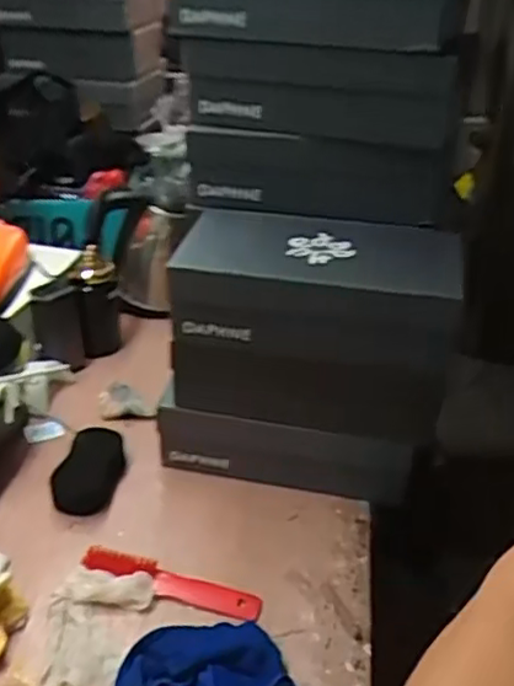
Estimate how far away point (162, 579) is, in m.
0.768
